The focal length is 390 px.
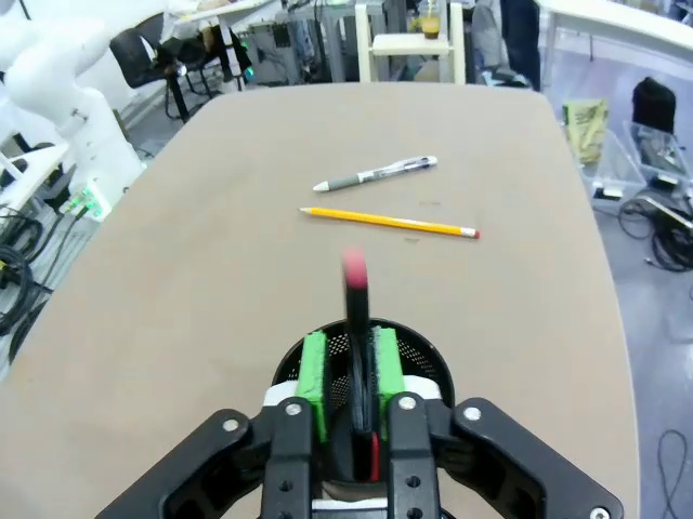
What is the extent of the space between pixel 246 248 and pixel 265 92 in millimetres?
405

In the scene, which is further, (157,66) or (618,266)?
(157,66)

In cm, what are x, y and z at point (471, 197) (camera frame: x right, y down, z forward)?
(12.8, -7.2, 38.7)

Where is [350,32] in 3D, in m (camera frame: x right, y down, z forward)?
(0.017, -1.338, 1.968)

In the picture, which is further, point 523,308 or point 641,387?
point 641,387

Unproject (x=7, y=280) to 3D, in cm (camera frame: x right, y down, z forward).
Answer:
(-71.0, 2.8, 59.7)

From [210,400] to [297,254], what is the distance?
0.156m

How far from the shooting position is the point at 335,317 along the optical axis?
12.28 inches

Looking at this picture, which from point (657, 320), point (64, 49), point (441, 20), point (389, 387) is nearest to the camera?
point (389, 387)

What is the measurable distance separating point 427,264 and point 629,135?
7.100 feet

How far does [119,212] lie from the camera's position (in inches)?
18.35

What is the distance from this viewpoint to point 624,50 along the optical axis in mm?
2704

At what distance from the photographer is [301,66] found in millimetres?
2204

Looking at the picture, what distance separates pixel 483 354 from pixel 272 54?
248.2 cm

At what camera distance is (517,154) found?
43.1 centimetres

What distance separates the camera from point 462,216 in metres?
0.371

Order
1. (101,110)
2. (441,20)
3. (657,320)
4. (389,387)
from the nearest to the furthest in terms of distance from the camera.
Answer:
1. (389,387)
2. (101,110)
3. (657,320)
4. (441,20)

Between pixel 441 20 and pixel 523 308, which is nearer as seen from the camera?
pixel 523 308

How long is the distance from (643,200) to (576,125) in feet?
1.669

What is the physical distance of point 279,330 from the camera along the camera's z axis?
311mm

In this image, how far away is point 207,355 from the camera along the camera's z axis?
30.2cm

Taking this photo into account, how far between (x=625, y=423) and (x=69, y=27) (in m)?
0.903

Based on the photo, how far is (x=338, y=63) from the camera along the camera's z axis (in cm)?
206.7
